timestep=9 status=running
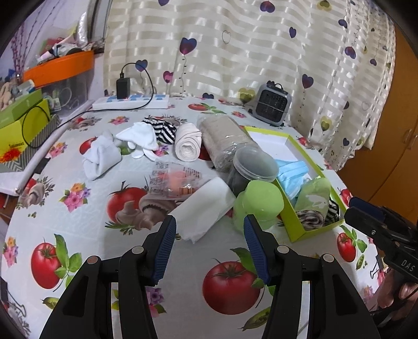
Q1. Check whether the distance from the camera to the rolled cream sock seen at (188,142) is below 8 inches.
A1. nope

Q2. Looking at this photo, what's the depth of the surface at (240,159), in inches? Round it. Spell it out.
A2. nine inches

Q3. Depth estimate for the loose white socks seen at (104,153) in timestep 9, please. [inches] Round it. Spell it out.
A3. eight inches

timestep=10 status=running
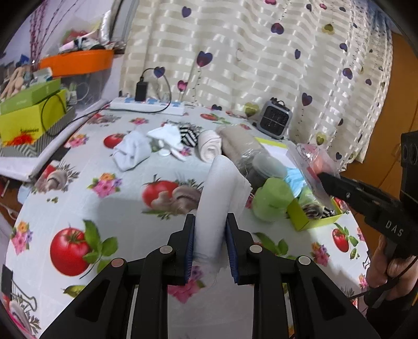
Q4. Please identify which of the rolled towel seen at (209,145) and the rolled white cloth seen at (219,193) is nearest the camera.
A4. the rolled white cloth

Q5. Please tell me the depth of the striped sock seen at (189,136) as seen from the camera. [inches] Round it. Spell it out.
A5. fourteen inches

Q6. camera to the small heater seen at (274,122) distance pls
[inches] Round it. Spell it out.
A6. twenty-two inches

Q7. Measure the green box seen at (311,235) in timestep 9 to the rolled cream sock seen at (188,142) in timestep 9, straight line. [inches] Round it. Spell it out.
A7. ten inches

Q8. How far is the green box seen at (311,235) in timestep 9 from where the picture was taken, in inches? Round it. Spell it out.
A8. eight inches

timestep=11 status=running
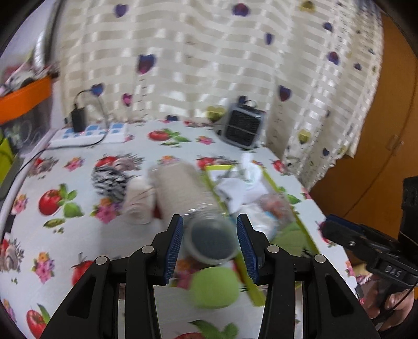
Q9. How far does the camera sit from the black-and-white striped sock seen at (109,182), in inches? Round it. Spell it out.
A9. nine inches

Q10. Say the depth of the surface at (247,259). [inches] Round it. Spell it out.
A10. three inches

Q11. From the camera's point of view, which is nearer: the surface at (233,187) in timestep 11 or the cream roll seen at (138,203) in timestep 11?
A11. the cream roll seen at (138,203) in timestep 11

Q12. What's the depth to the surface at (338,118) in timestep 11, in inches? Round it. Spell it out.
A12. twenty-four inches

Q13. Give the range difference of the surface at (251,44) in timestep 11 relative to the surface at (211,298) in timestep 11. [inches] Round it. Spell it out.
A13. ten inches

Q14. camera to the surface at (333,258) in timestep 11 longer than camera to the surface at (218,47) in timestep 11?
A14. nope

